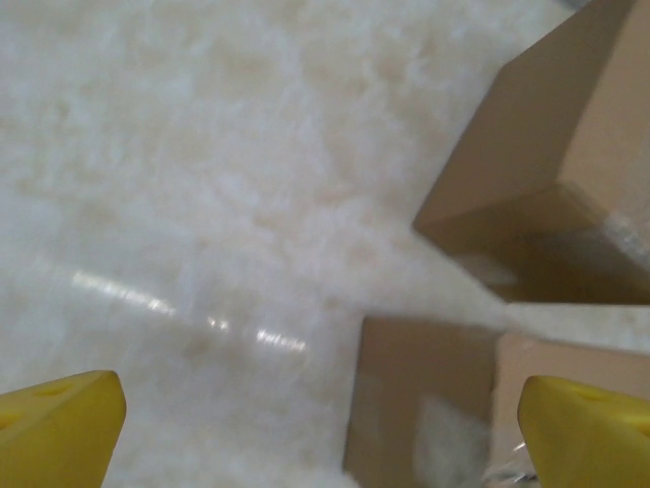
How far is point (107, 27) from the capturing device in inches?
12.77

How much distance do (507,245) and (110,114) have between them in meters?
0.332

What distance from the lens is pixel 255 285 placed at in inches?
13.17

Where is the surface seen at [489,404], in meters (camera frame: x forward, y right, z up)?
(0.199, 0.086, -0.078)

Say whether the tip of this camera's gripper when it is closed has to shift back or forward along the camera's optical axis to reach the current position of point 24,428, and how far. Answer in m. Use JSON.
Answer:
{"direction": "back", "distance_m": 0.028}

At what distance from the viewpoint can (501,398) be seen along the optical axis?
200mm

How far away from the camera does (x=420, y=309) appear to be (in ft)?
1.238

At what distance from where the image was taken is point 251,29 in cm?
36.1

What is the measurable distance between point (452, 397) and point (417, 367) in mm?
38

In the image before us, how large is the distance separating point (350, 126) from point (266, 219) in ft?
0.403

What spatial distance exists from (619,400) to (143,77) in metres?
0.365

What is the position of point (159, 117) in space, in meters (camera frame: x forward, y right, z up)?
(0.328, -0.131, 0.107)

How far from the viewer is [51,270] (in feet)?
0.956

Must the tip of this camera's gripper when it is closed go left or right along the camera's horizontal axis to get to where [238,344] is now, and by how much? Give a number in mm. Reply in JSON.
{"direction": "left", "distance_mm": 66}

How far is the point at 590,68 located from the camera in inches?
10.52

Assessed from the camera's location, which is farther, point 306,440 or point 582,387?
point 306,440

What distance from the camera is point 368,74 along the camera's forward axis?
39.2 cm

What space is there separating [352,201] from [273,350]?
15.0 centimetres

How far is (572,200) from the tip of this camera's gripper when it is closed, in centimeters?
21.5

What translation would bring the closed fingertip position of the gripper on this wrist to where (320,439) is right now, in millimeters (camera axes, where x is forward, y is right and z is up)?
(241, 1, -127)

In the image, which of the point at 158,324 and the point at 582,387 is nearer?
the point at 582,387

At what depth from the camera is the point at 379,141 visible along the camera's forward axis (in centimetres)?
38.7

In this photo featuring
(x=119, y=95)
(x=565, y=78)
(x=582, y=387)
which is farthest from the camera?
(x=119, y=95)

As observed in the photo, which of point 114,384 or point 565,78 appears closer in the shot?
point 114,384

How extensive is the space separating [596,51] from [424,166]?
0.531 feet

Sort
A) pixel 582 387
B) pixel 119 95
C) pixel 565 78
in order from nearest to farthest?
pixel 582 387 < pixel 565 78 < pixel 119 95

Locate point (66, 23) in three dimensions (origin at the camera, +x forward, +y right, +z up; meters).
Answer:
(0.316, -0.201, 0.179)
